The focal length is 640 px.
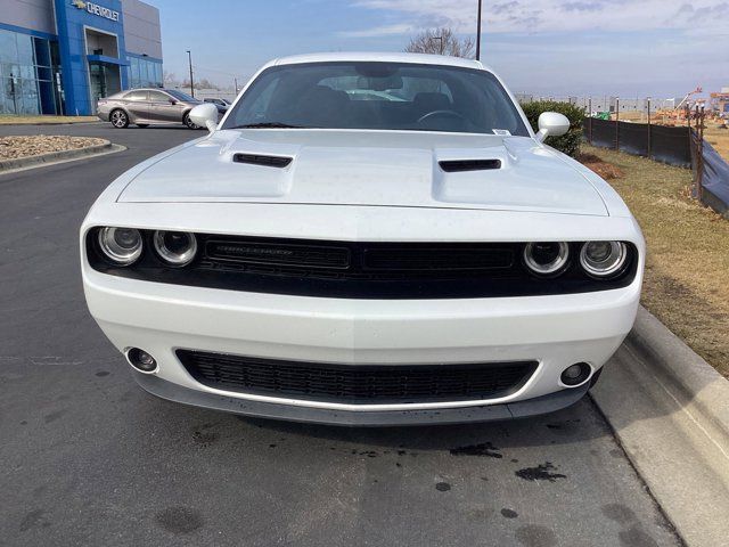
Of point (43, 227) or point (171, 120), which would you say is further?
point (171, 120)

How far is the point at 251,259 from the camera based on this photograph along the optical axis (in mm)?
2283

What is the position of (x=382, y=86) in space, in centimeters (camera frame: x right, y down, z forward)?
(11, -118, 404)

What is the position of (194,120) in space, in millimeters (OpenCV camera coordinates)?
(-1112, -1000, 4180)

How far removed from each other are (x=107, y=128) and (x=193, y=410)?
23.0 meters

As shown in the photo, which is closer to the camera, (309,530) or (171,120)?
(309,530)

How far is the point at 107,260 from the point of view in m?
2.40

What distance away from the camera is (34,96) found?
37.3 metres

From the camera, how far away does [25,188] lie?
348 inches

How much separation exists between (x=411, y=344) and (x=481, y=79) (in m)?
2.61

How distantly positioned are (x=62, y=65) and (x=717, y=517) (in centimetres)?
4346

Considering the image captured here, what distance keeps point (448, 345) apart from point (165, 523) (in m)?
1.14

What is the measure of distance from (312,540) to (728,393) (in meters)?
1.91

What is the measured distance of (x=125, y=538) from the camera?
6.93ft

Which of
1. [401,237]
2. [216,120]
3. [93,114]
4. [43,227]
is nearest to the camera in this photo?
[401,237]

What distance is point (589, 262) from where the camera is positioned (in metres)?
2.36

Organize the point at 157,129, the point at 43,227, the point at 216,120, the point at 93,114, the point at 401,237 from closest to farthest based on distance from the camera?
the point at 401,237, the point at 216,120, the point at 43,227, the point at 157,129, the point at 93,114

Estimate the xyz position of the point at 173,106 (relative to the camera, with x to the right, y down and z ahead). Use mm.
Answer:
(-6611, -5782, 22188)

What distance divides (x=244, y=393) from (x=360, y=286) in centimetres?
60

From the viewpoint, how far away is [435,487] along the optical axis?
2.41m

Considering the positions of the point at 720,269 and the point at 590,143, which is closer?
the point at 720,269

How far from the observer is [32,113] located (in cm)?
3716

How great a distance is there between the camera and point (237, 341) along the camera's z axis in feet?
7.19
